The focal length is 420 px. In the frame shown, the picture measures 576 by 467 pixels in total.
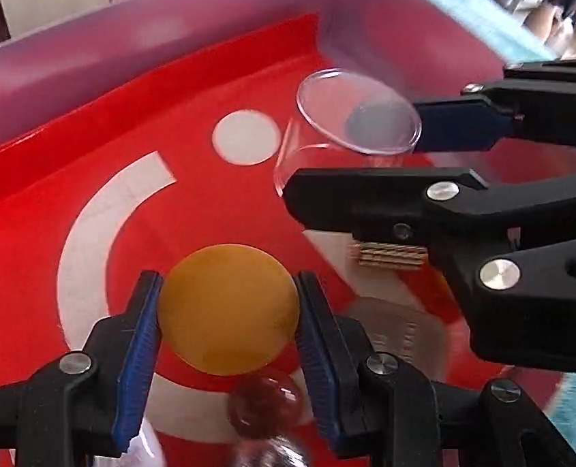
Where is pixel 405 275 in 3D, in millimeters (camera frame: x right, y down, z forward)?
(53, 19, 182)

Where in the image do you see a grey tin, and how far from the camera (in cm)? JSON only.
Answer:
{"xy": [405, 334], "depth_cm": 15.1}

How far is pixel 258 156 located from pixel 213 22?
69 mm

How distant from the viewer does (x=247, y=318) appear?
0.345ft

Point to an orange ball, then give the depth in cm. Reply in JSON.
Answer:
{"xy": [225, 321], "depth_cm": 10.4}

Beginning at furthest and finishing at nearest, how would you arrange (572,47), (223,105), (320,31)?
(572,47) > (320,31) > (223,105)

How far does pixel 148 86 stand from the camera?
0.177 meters

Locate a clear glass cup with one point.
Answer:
(356, 122)

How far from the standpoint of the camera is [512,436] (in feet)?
0.203

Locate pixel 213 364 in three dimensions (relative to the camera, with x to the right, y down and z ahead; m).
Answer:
(-0.018, 0.033, 0.101)

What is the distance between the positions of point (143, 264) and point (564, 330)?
15.0 cm

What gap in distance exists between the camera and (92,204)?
0.555ft

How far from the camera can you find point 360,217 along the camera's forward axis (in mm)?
100

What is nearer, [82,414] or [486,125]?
[82,414]

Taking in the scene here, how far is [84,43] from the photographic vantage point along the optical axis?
0.474 feet

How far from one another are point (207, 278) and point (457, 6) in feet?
1.159

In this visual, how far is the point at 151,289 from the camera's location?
0.106 m

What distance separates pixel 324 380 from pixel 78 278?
0.116 m

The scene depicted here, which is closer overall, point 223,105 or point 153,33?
point 153,33

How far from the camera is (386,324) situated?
15.2cm
